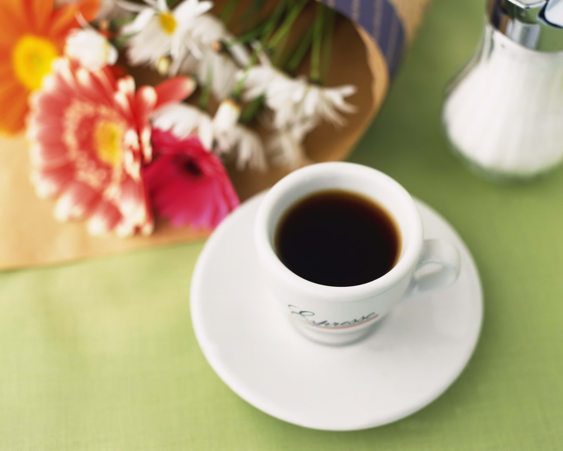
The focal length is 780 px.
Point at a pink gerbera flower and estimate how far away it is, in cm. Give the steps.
Location: (97, 144)
Endpoints: (95, 71), (98, 234)
Size in pixels = sqrt((98 - 95)^2 + (234 - 71)^2) = 163 px
Real size ≈ 7.8 cm
Depth = focal length * real size / size in pixels = 780 * 7.8 / 163 = 37.3 cm
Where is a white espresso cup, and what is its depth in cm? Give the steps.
Location: (359, 299)
Endpoints: (254, 230), (452, 282)
Size in pixels = sqrt((452 - 254)^2 + (282 - 230)^2) = 205 px
Real size ≈ 8.0 cm
Depth = focal length * real size / size in pixels = 780 * 8.0 / 205 = 30.4 cm
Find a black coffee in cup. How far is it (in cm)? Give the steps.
Location: (338, 238)
Endpoints: (275, 235), (400, 244)
Size in pixels = sqrt((400 - 275)^2 + (244 - 235)^2) = 125 px
Real size ≈ 5.2 cm
Depth = focal length * real size / size in pixels = 780 * 5.2 / 125 = 32.4 cm
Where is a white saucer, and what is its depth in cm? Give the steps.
Location: (324, 369)
Endpoints: (193, 319), (468, 360)
Size in pixels = sqrt((468 - 193)^2 + (360 - 319)^2) = 278 px
Real size ≈ 11.6 cm
Depth = focal length * real size / size in pixels = 780 * 11.6 / 278 = 32.5 cm
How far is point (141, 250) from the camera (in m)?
0.38
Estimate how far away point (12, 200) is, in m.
0.40
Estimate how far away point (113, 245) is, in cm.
38.4
